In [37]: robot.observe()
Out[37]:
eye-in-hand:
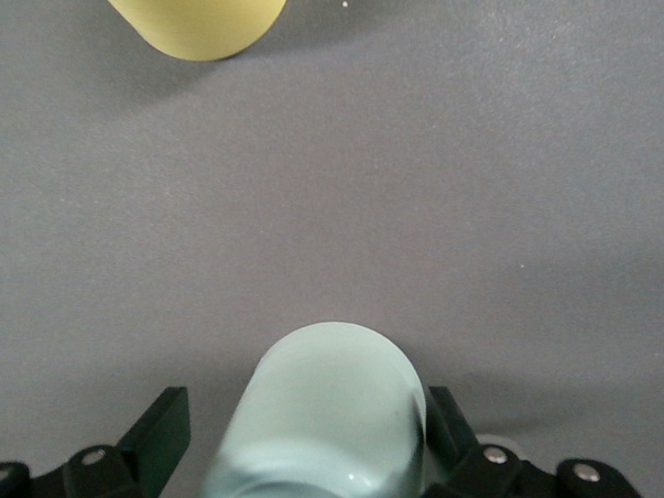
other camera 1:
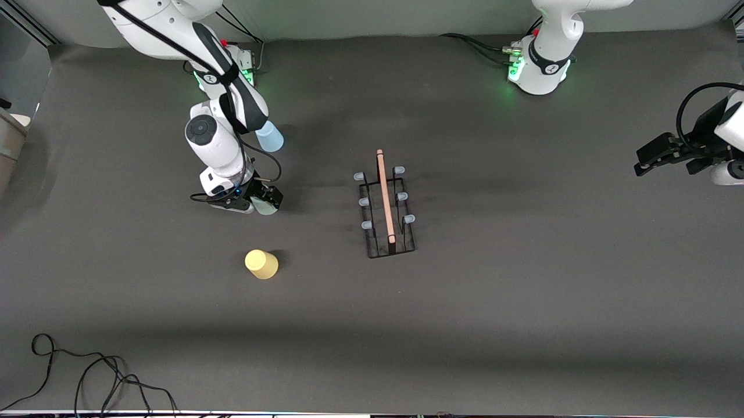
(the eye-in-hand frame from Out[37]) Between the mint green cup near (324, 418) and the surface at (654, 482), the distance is 5.9 inches.
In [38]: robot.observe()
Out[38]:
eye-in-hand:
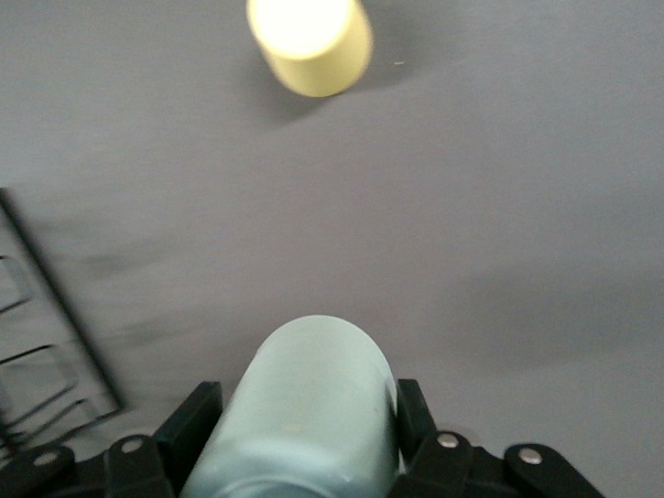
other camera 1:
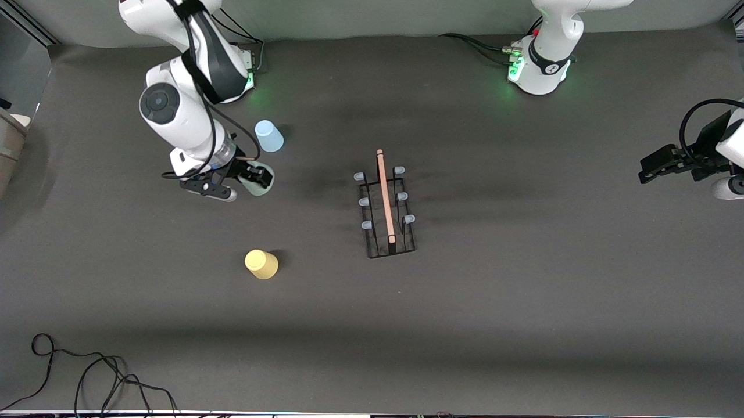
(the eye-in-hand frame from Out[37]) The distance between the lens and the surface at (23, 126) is 7.4 inches.
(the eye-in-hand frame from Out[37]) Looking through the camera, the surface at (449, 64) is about 6.7 inches away.
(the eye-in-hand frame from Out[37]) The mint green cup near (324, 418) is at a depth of 4.6 inches.
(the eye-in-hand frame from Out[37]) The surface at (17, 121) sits 7.4 inches from the camera.
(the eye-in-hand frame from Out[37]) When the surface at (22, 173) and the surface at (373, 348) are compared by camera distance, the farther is the surface at (22, 173).
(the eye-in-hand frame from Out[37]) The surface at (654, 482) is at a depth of 6.7 inches.
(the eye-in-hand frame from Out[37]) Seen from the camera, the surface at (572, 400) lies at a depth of 6.8 inches.
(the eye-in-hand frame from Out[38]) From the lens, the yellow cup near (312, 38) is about 9.5 inches away.
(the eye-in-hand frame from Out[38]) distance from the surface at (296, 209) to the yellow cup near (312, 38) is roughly 5.4 inches
